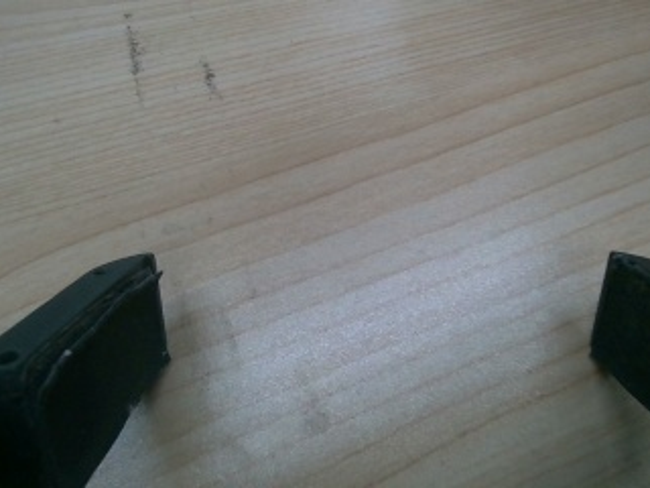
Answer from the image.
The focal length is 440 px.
Question: distance camera the spot at pixel x=472, y=295
No need to be exact. Reply in plain English.
Answer: Roughly 10 cm from the viewpoint.

Question: Would you say the spot at pixel x=189, y=348 sits under 19 cm away from the camera? Reply YES or NO.
Answer: YES

Question: Please tell me the depth of the spot at pixel x=527, y=41 as seen from the camera. No need to be exact. Reply in plain English.
Answer: Roughly 14 cm from the viewpoint.

Question: More than 19 cm between the camera and the spot at pixel x=114, y=108? Reply YES or NO.
Answer: NO

Question: Range to the spot at pixel x=569, y=141? No need to be exact. Reply in plain English.
Answer: About 12 cm.

Question: Is distance camera to the spot at pixel x=376, y=226 smaller than 20 cm? Reply YES or NO.
Answer: YES

